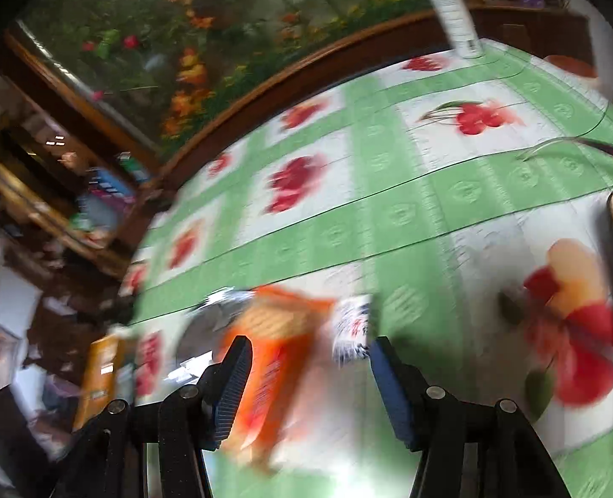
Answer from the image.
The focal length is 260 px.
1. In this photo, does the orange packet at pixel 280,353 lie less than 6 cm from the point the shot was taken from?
no
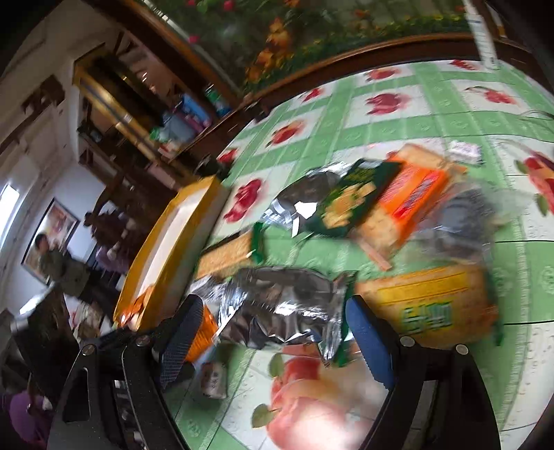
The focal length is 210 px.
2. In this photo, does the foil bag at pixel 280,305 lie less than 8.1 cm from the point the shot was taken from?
no
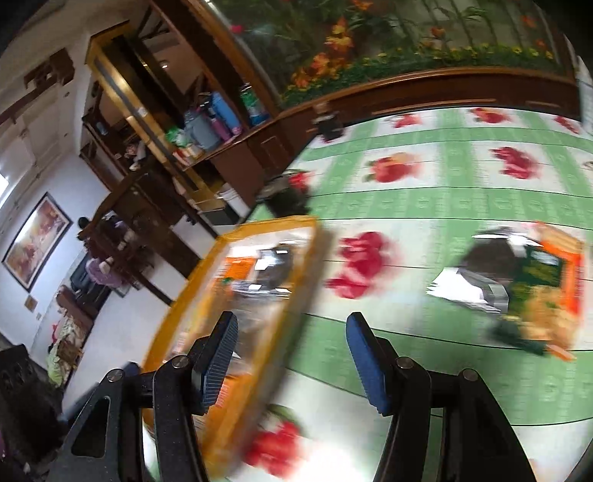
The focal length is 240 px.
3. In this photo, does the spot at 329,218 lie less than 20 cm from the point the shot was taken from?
no
